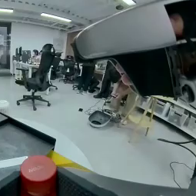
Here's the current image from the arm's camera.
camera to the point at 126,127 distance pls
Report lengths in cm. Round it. approximately 231 cm
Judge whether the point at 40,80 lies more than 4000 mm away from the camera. nope
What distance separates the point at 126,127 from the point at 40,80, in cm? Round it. approximately 180 cm
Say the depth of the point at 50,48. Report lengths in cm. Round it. approximately 182 cm
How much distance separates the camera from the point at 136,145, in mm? approximately 1844 mm
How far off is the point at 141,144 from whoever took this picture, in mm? approximately 1905 mm
